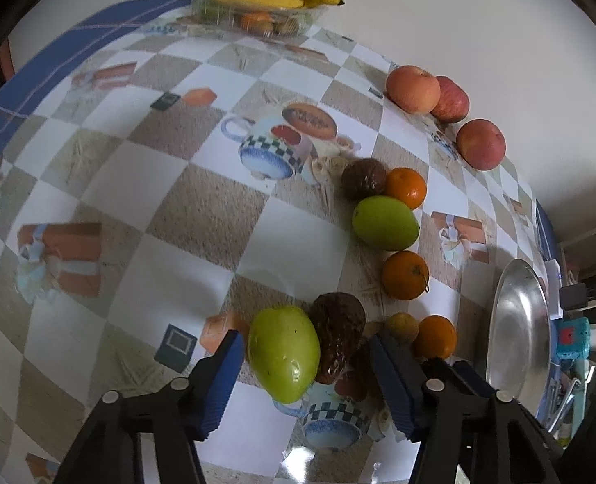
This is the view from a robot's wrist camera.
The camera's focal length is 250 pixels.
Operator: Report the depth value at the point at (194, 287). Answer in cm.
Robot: Maybe 13.9 centimetres.
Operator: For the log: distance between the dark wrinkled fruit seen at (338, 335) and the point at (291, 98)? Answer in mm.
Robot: About 211 millimetres, straight-line.
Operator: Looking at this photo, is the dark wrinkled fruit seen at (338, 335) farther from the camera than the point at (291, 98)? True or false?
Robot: False.
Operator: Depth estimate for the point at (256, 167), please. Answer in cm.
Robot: I'd say 18.1 centimetres.
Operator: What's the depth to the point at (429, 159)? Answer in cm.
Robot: Looks like 24.6 centimetres.
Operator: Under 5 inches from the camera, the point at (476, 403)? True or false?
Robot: True.
